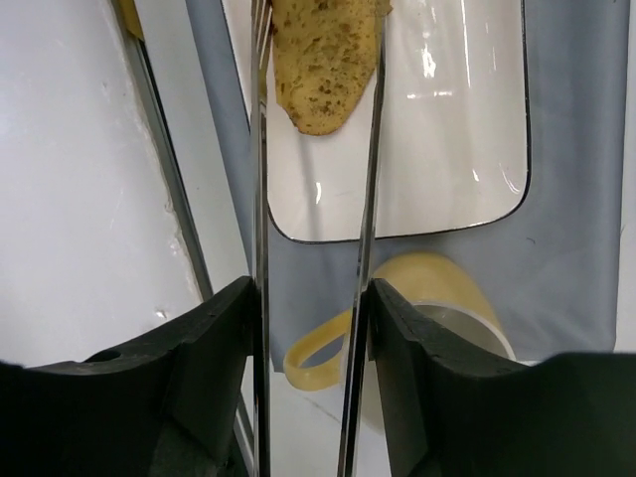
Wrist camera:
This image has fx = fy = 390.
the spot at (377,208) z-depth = 24 cm.
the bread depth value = 22 cm.
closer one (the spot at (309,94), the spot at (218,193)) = The spot at (309,94).
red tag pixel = No red tag visible.
